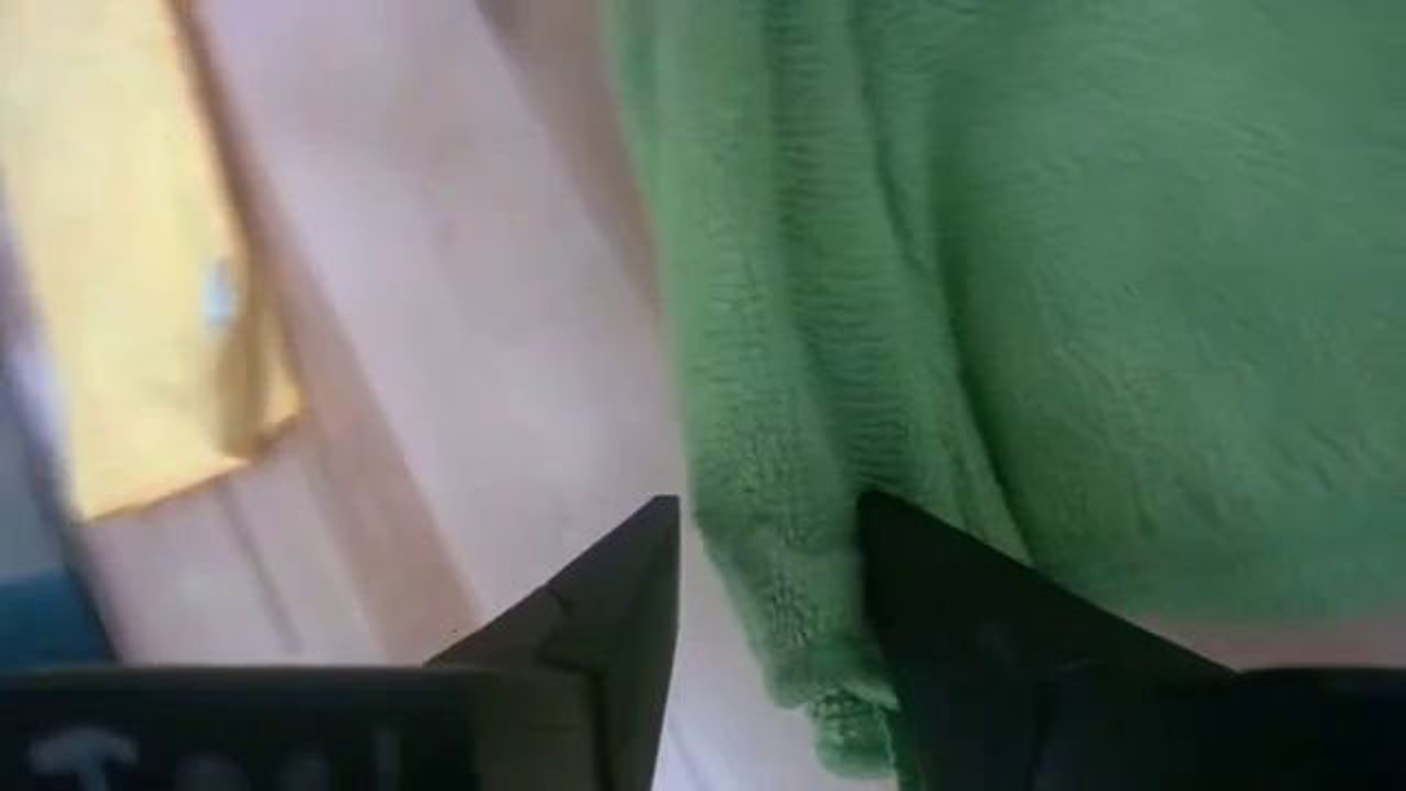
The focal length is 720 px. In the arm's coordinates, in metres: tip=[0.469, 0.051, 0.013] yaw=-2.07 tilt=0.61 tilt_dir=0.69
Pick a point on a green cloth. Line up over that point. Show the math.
Green cloth: pixel (1027, 212)
Going straight down, the gripper lands at: (770, 519)
Error right in the picture ~ 0.032 m
Error up in the picture ~ 0.045 m
Picture right, in the arm's axes = (cos(yaw), sin(yaw)) = (cos(-2.07), sin(-2.07)) = (-0.479, -0.878)
Picture up, in the arm's axes = (-sin(yaw), cos(yaw)) = (0.878, -0.479)
Move = error right * picture right + error up * picture up = 0.032 * (-0.479, -0.878) + 0.045 * (0.878, -0.479) = (0.024, -0.050) m
New position = tip + move = (0.469, 0.051) + (0.024, -0.050) = (0.493, 0.001) m
Length of the move = sqrt(0.024**2 + (-0.050)**2) = 0.055 m
Lined up to begin with (within 0.02 m)? 0.055 >= 0.02, so no
